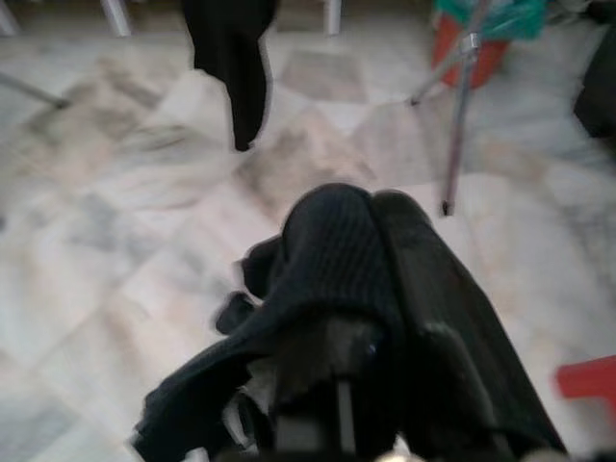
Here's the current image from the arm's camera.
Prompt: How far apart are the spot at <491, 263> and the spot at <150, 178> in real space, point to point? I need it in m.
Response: 0.849

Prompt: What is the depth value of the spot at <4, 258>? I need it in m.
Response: 0.873

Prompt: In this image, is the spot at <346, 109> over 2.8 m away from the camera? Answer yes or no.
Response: No

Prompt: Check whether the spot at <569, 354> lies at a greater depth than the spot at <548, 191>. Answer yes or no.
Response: No

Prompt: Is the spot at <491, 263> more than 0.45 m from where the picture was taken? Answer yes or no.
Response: Yes

